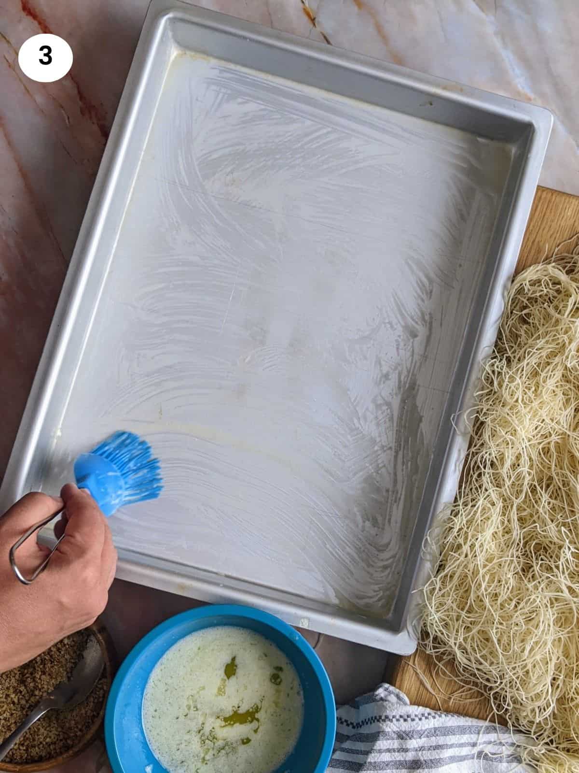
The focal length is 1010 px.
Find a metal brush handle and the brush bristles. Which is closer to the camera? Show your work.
Metal brush handle: pixel (23, 540), depth ≈ 63.4 cm
Brush bristles: pixel (133, 465), depth ≈ 75.1 cm
Depths: 63.4 < 75.1
Answer: metal brush handle
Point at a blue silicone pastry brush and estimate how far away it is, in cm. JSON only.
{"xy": [106, 483], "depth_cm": 72.7}
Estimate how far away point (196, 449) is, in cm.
76.2
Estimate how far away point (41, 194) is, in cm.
79.2
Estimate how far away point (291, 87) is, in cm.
78.3
